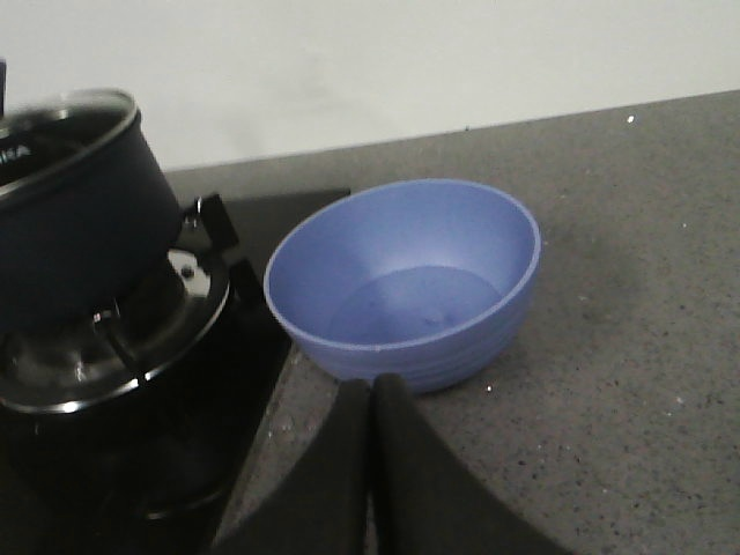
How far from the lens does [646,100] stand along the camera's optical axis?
558mm

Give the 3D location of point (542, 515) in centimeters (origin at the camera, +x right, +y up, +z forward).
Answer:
(7.3, -10.8, 24.6)

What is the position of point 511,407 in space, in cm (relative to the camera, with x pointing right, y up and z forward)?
(7.1, -7.3, 29.2)

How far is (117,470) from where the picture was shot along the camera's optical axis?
0.314 meters

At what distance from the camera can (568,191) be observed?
439 mm

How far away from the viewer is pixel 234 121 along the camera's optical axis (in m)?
0.615

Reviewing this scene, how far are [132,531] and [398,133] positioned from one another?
0.448 meters

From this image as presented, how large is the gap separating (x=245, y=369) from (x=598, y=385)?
20.5 cm

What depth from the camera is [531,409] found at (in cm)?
28.9

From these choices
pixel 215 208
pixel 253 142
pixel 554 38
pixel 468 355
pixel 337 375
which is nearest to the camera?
pixel 468 355

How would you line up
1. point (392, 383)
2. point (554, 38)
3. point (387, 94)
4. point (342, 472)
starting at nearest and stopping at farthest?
point (342, 472)
point (392, 383)
point (554, 38)
point (387, 94)

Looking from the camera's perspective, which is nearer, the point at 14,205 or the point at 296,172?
the point at 14,205

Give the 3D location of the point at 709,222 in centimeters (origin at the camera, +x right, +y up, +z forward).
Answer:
(21.8, 2.8, 37.3)

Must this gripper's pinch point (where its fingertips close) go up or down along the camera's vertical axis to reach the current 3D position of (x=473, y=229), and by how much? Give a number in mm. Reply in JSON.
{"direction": "up", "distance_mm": 54}

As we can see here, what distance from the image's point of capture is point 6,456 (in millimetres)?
340

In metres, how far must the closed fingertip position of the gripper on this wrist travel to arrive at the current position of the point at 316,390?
0.222

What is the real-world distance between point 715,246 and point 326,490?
1.169ft

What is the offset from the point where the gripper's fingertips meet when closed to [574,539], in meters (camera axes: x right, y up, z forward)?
(0.082, -0.081, 0.119)

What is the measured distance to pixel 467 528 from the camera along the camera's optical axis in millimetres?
64

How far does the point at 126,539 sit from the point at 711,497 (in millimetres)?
267

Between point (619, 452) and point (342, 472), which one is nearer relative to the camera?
point (342, 472)

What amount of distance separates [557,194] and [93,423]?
14.13 inches

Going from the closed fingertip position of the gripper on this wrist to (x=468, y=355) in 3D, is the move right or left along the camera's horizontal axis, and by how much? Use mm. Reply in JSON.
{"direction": "right", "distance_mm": 42}

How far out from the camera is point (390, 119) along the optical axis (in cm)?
59.8

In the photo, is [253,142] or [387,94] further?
[253,142]

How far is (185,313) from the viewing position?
1.316 feet

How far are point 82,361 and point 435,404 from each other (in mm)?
237
